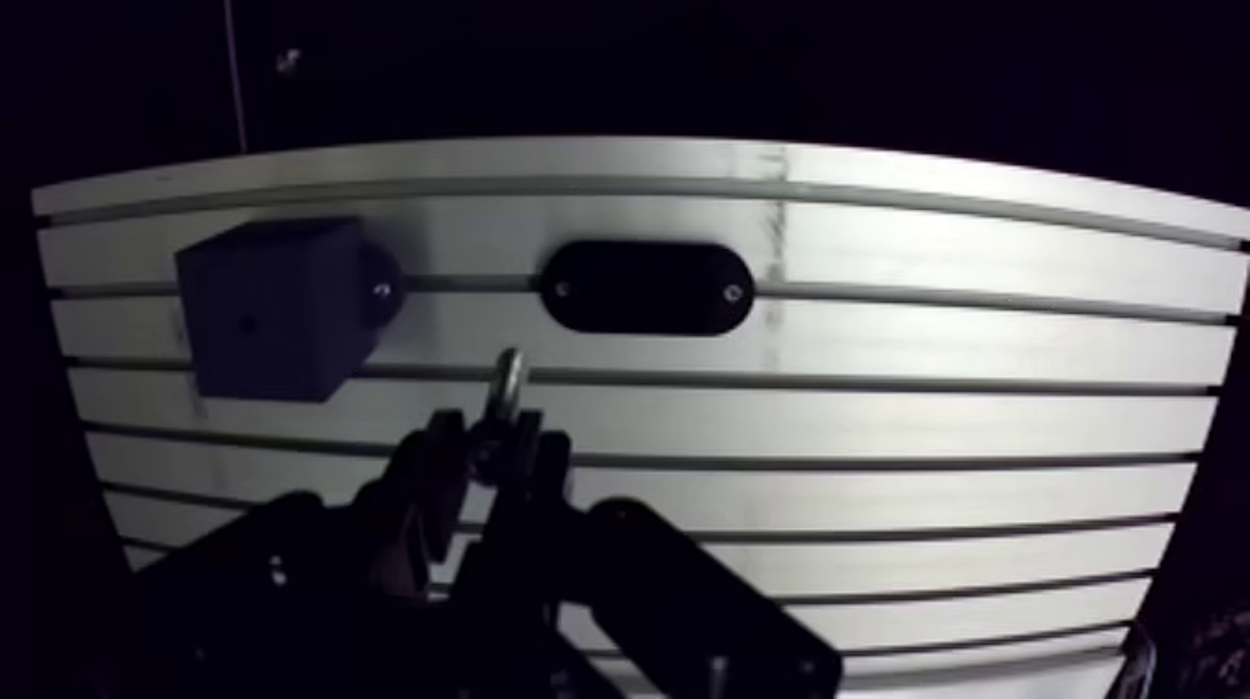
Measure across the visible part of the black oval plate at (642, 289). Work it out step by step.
Physical size ≈ 4.5 cm
Edge pixels: (641, 333), (644, 240)
Apparent size = √((644 - 641)² + (333 - 240)²) = 93 px
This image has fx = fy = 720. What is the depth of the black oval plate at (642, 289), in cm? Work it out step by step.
Distance from the camera = focal length · physical size / apparent size = 720 · 4.5 / 93 = 34.8 cm
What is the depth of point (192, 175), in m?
0.341
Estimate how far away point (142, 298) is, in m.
0.370
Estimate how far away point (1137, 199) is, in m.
0.316
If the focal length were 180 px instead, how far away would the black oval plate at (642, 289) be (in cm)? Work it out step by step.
Distance from the camera = focal length · physical size / apparent size = 180 · 4.5 / 93 = 8.7 cm
